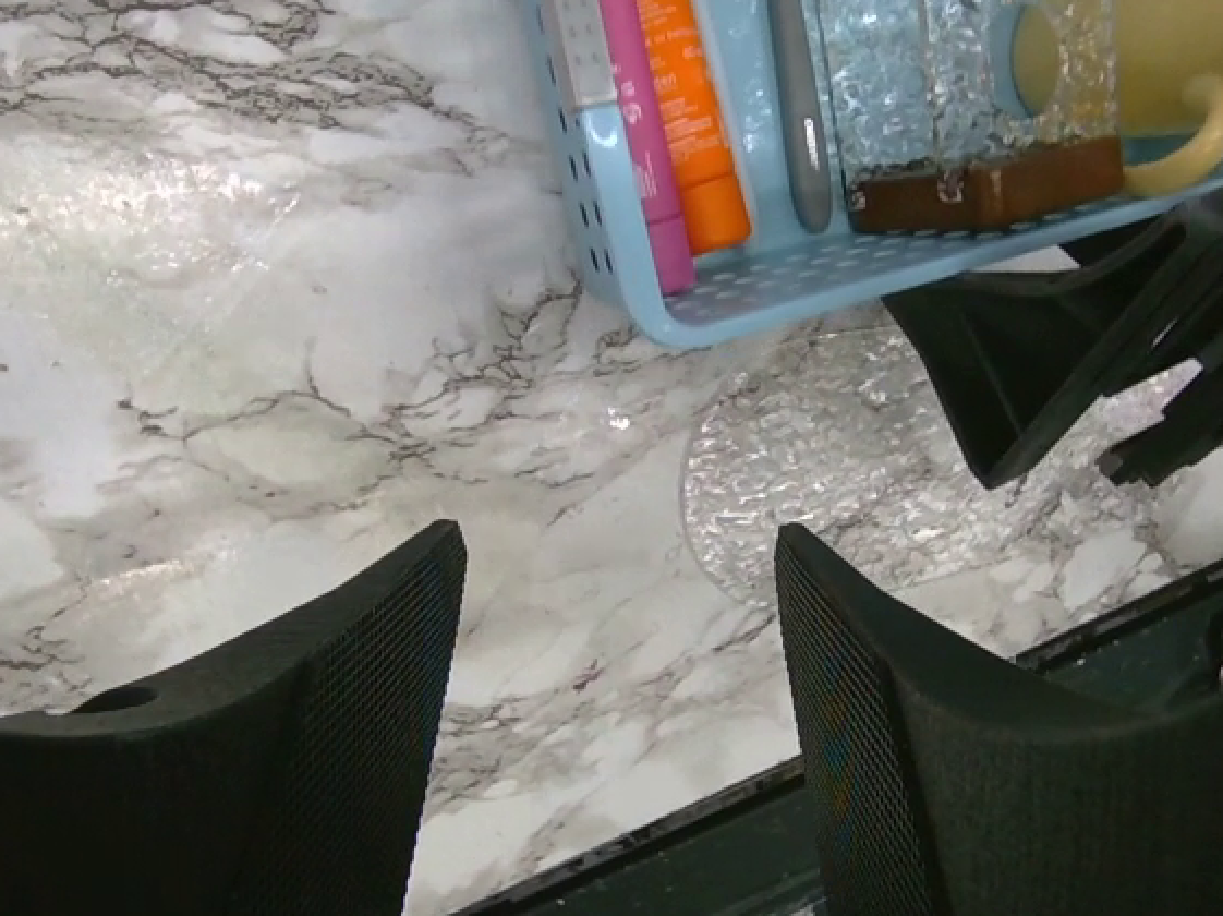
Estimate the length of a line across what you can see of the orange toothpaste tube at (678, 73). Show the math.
Physical size ≈ 1.7 cm
Endpoints: (654, 79), (707, 66)
Size in pixels = √((707 − 654)² + (79 − 66)²) = 55 px
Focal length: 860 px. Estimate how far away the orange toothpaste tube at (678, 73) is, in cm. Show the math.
Distance from the camera = focal length × physical size / size in pixels = 860 × 1.7 / 55 = 26.6 cm
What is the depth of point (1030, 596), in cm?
41.8
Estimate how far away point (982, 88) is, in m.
0.262
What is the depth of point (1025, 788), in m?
0.049
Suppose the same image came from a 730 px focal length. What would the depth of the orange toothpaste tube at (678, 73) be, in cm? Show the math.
Distance from the camera = focal length × physical size / size in pixels = 730 × 1.7 / 55 = 22.6 cm
